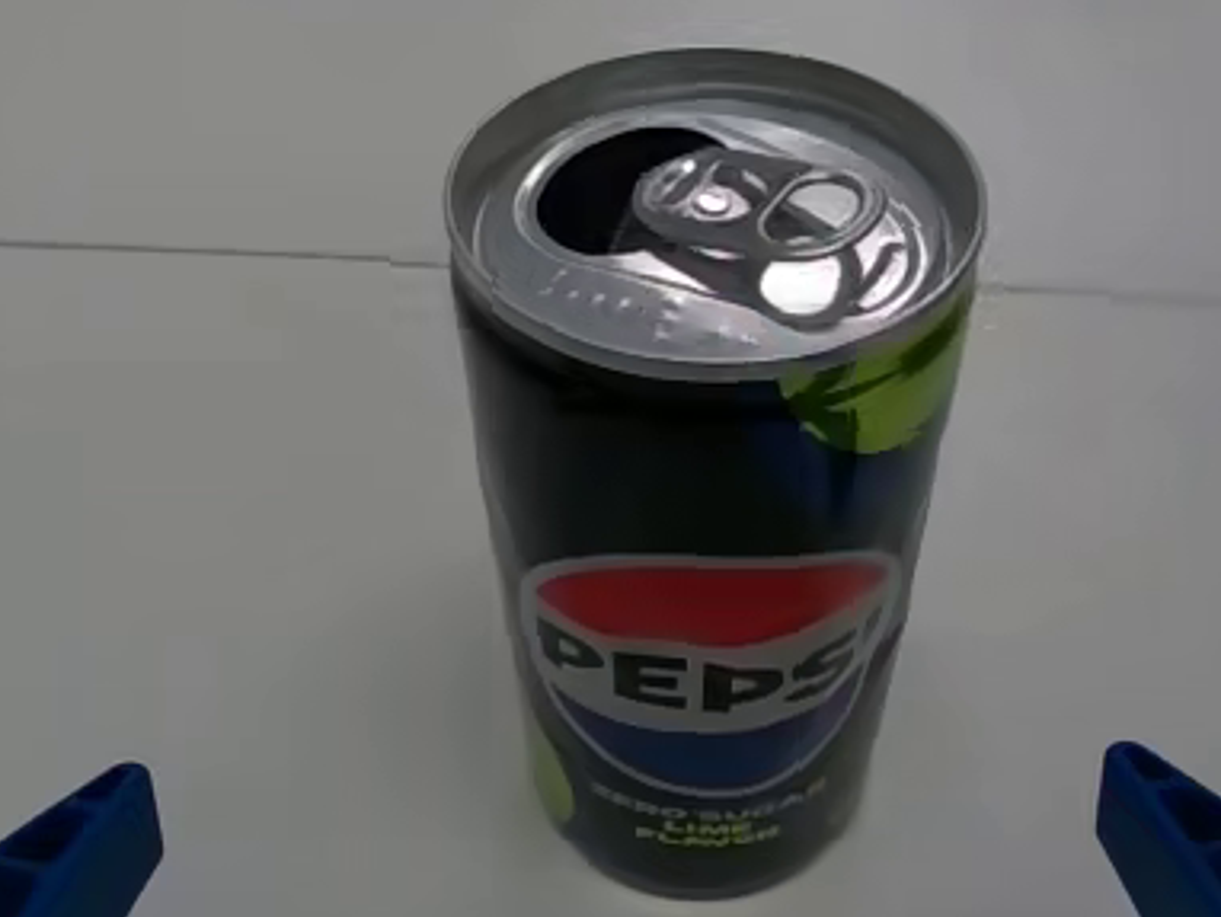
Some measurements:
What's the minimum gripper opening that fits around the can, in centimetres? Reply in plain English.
The physical width of the can comes out to 5 centimeters.

